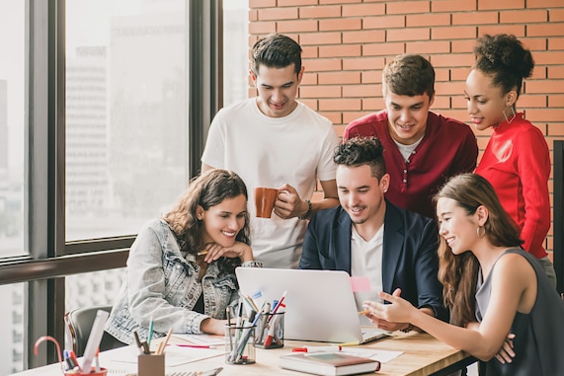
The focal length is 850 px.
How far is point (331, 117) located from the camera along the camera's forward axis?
17.4 feet

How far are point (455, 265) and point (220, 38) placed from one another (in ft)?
9.33

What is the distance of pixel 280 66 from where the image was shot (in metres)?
3.39

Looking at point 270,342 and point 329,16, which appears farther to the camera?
point 329,16

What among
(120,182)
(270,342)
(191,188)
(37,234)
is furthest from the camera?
(120,182)

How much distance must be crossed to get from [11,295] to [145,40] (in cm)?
175

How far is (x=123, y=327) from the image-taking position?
3066 millimetres

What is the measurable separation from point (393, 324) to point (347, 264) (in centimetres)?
39

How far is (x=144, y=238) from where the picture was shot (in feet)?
10.1

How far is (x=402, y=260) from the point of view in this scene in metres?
3.13

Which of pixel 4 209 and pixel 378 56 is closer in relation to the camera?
pixel 4 209

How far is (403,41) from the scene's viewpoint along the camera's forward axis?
5087 millimetres

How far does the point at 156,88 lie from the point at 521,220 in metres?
2.42

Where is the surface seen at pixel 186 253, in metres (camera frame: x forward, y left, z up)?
(3.15, 0.36, -0.24)

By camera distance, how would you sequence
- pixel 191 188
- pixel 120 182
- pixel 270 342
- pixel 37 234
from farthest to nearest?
1. pixel 120 182
2. pixel 37 234
3. pixel 191 188
4. pixel 270 342

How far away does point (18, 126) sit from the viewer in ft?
12.6

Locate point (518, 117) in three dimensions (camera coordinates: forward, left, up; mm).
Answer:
(3465, -962, 286)

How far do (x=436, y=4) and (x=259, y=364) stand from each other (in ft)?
10.2

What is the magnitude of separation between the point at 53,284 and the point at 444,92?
2.49m

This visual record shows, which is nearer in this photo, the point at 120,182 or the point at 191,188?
the point at 191,188

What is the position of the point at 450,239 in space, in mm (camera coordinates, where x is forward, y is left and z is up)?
(2900, -577, -176)

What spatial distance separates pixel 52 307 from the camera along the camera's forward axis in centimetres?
396

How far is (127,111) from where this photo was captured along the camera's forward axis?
467 cm
